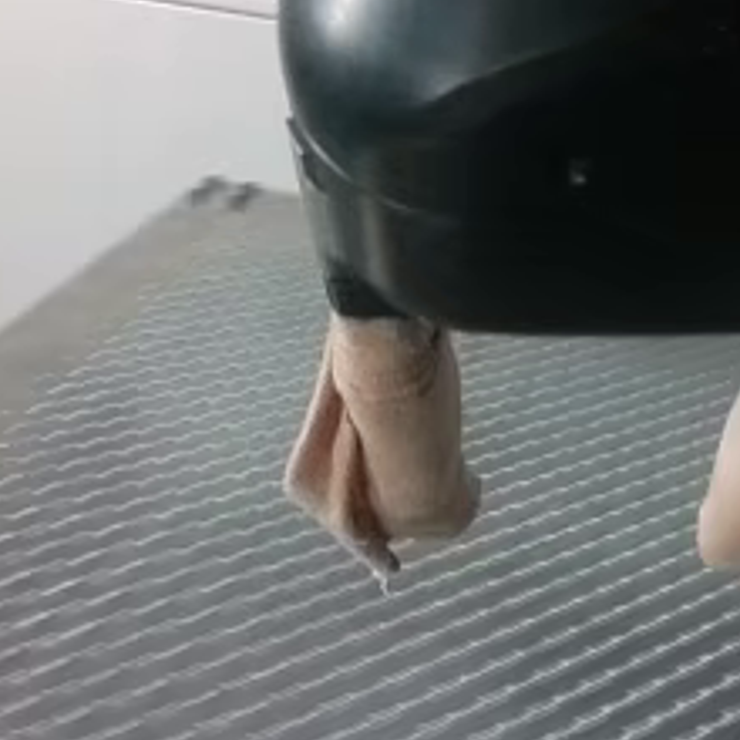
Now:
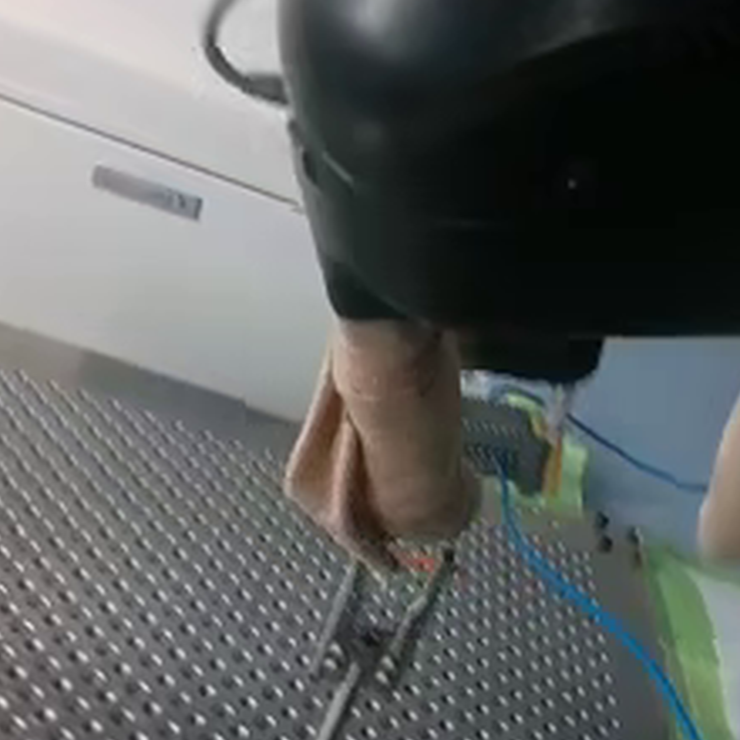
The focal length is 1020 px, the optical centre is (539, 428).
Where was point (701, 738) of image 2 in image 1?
out of view
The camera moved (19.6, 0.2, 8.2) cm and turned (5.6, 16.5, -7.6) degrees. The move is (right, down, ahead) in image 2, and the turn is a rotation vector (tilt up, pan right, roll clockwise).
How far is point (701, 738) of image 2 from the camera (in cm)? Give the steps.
Match in image 1: out of view, so can't triangulate
Estimated depth: about 60.7 cm
